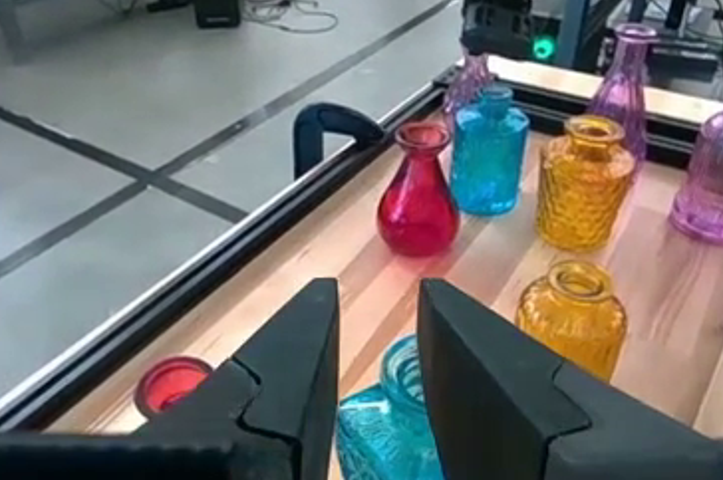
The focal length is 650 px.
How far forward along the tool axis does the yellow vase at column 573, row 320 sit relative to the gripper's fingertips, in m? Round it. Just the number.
0.21
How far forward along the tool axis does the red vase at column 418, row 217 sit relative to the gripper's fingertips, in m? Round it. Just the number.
0.38
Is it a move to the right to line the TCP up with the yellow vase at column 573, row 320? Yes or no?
Yes.
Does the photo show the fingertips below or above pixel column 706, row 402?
Above.
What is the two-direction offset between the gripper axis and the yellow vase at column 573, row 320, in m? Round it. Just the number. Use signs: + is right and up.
[0.12, -0.13]
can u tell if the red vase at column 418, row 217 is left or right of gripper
right
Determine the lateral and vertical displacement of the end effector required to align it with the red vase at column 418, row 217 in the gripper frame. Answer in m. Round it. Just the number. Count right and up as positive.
[0.06, -0.14]
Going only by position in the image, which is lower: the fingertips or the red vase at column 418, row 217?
The fingertips.
